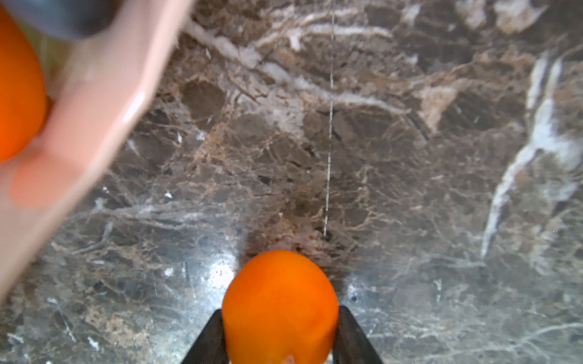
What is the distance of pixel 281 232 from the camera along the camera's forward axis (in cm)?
10.0

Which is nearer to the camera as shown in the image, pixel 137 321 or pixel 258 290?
pixel 258 290

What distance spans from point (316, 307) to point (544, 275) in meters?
0.097

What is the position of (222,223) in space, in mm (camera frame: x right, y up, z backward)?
(-29, -16, -99)

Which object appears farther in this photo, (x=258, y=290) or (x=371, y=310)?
(x=371, y=310)

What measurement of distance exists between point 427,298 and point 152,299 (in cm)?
12.2

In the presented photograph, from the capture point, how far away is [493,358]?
11.1 cm

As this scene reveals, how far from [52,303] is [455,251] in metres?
0.183

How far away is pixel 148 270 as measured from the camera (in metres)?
0.104

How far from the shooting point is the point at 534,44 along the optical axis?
8.5 centimetres

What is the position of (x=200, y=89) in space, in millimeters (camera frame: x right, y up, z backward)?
(-34, 32, -88)

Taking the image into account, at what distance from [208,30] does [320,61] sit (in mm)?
41

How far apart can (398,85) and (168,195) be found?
0.317 feet

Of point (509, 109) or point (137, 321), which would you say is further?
point (137, 321)

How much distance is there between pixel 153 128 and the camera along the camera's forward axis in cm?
9.1

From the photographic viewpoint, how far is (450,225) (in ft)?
0.323

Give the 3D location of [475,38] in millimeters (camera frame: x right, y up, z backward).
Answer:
(62, 46, -84)

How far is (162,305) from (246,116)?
0.292 ft

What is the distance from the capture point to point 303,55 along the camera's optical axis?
8.6cm

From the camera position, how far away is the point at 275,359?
7.7 centimetres

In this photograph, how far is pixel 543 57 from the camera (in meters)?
0.086
